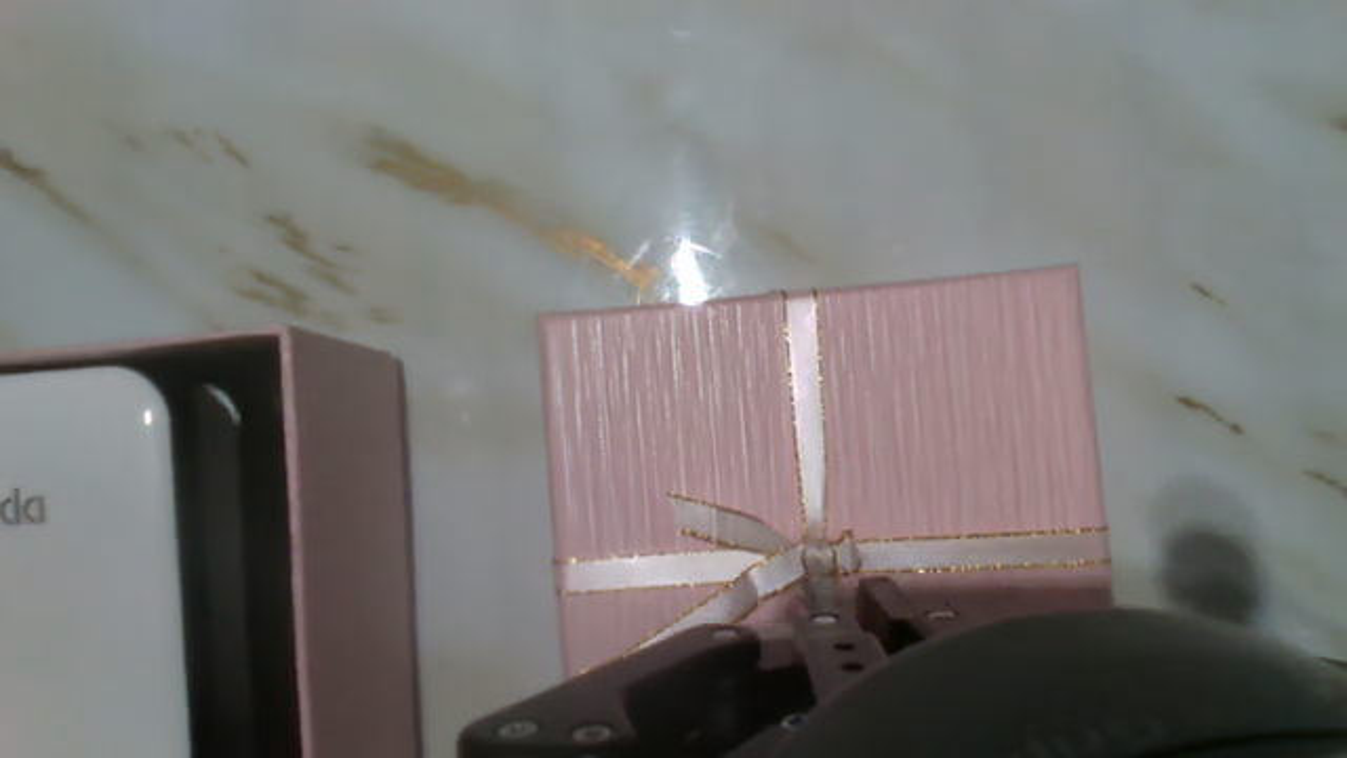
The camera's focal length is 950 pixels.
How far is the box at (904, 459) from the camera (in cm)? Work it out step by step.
Real size ≈ 14.9 cm
Edge pixels: (552, 495), (1096, 440)
Size in pixels = √((1096 − 552)² + (495 − 440)²) = 547 px
Distance from the camera = focal length × real size ÷ size in pixels = 950 × 14.9 ÷ 547 = 25.9 cm
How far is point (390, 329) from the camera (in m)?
0.301
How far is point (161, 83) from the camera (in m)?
0.308
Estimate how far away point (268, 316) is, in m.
0.302
